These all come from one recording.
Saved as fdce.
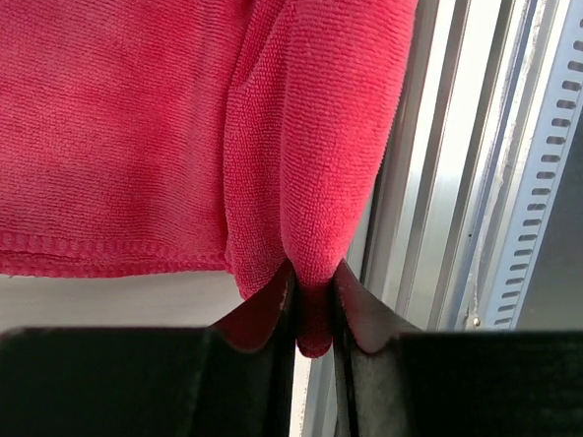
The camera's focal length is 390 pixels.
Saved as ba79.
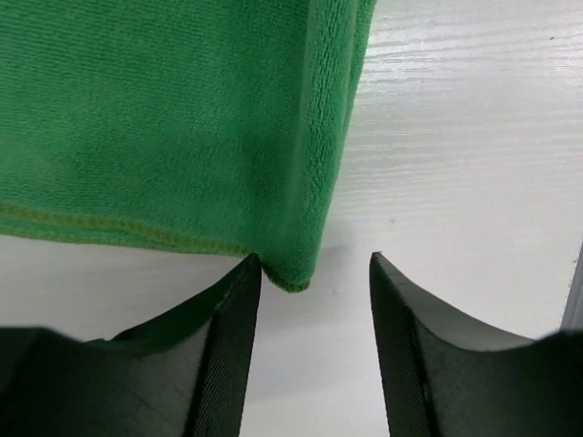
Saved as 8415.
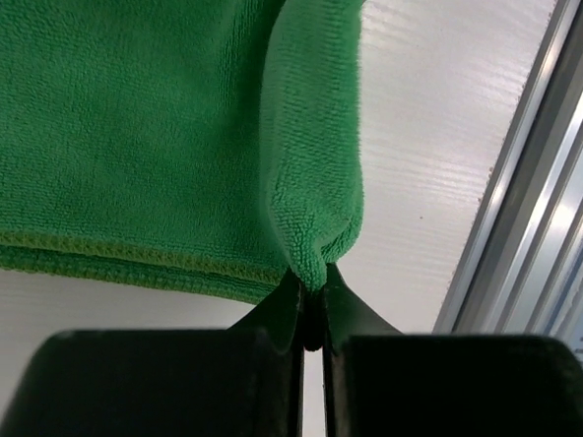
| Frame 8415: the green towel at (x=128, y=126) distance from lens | 14 centimeters. |
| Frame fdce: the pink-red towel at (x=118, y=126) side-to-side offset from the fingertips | 7 centimeters left. |
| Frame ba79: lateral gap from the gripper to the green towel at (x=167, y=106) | 5 centimeters left. |
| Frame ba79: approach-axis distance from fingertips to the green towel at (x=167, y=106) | 3 centimeters. |
